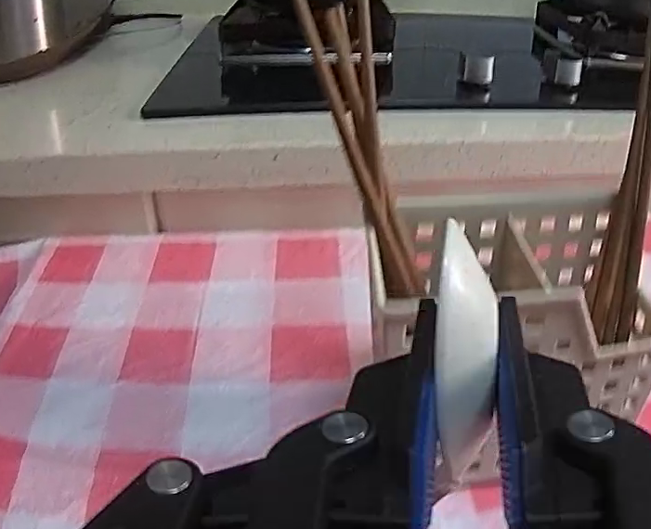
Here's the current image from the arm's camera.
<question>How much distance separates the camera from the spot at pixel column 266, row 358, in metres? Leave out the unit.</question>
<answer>0.411</answer>
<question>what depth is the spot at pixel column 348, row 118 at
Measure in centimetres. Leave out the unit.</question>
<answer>26.1</answer>
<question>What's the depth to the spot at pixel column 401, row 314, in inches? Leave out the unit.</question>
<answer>8.8</answer>
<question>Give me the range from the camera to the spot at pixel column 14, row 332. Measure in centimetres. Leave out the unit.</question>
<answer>43.4</answer>
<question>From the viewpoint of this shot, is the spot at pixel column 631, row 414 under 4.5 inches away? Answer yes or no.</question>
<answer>no</answer>
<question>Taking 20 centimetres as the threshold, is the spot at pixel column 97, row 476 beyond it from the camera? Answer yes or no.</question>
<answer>yes</answer>
